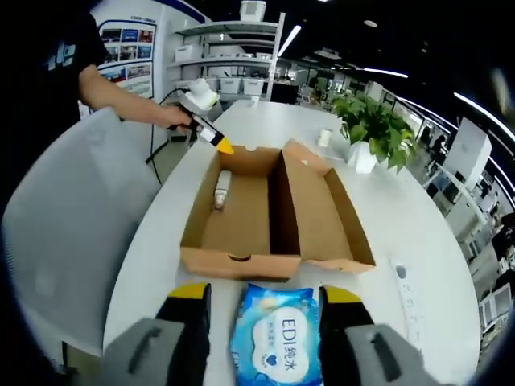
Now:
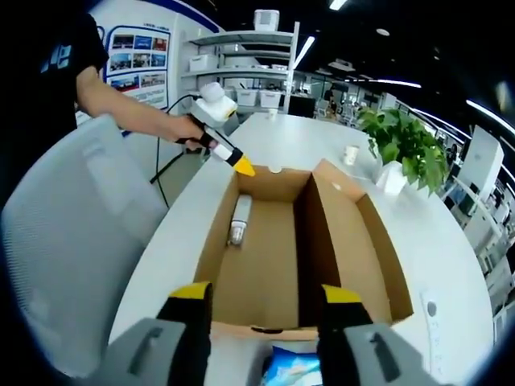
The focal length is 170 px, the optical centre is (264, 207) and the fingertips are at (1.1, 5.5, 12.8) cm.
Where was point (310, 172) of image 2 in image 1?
[280, 150]
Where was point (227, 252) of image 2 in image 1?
[211, 215]
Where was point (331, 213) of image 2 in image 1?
[295, 183]
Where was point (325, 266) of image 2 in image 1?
[291, 228]
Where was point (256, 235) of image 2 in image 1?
[235, 202]
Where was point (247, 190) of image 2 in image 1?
[227, 166]
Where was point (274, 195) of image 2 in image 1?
[251, 170]
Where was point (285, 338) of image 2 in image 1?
[258, 274]
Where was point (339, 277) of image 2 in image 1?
[298, 234]
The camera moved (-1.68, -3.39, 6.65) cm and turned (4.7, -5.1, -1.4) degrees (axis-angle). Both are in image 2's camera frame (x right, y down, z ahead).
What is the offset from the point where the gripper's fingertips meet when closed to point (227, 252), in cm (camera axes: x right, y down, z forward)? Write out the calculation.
Same point in image 1: (211, 215)
Lens distortion: too large to triangulate
Depth by eye ~ 27.4 cm
Right of the camera ~ -6.3 cm
Down from the camera ~ 7.7 cm
From the fingertips = (right, down, depth) - fingertips = (-6.3, 7.7, 27.4) - (1.1, 5.5, 12.8) = (-7.4, 2.2, 14.6) cm
Is that point where the fingertips would close? no
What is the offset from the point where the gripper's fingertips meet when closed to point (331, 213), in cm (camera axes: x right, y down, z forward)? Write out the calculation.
Same point in image 1: (295, 183)
Lens distortion: too large to triangulate
Depth by eye ~ 25.3 cm
Right of the camera ~ 10.4 cm
Down from the camera ~ 1.0 cm
From the fingertips = (right, down, depth) - fingertips = (10.4, 1.0, 25.3) - (1.1, 5.5, 12.8) = (9.3, -4.5, 12.5) cm
Is that point where the fingertips would close? no
